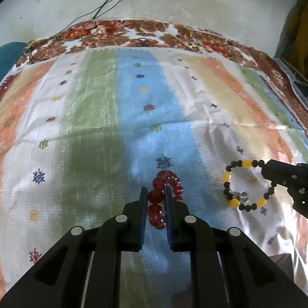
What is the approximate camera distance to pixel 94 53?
37.5 cm

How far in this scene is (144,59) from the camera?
14.58 inches

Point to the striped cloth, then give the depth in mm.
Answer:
(96, 123), 225 mm

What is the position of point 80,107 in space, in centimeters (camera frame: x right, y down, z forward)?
(-13.9, -8.9, 24.0)

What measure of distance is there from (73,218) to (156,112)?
214mm

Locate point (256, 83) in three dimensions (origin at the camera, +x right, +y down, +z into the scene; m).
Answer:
(0.452, -0.317, 0.472)

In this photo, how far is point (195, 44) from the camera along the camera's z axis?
52.6cm

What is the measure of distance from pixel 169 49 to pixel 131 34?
0.21m

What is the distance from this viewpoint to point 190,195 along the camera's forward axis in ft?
0.60

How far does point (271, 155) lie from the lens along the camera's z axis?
245 millimetres

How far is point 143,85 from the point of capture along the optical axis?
0.30 m

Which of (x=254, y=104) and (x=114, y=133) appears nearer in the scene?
(x=114, y=133)

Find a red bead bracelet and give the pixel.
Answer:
(161, 186)

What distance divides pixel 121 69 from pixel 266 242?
0.48 m

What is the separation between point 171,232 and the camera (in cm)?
7.2

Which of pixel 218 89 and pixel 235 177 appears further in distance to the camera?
pixel 218 89

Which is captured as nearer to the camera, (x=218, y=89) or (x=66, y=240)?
(x=66, y=240)

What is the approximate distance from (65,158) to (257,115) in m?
0.45

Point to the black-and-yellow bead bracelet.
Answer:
(244,187)

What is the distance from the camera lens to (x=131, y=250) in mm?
64
